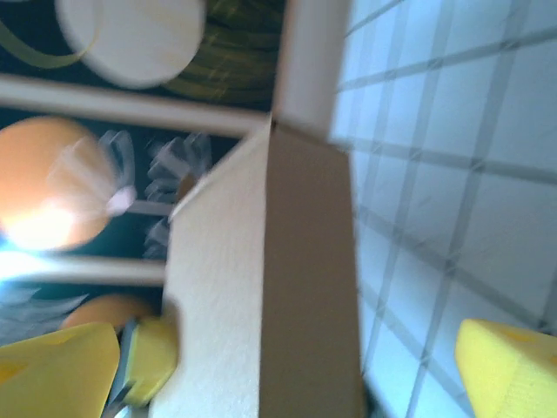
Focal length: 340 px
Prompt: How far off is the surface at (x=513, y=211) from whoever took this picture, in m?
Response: The surface at (x=513, y=211) sits about 0.262 metres away.

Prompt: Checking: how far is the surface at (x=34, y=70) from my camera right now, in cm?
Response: That's 62.9 centimetres.

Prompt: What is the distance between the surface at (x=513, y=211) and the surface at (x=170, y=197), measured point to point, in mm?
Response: Straight line: 614 millimetres.

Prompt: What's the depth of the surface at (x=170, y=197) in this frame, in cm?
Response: Approximately 72.0 centimetres.

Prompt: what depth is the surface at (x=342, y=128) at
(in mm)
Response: Approximately 619 millimetres.

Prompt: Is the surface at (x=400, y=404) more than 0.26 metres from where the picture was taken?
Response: Yes

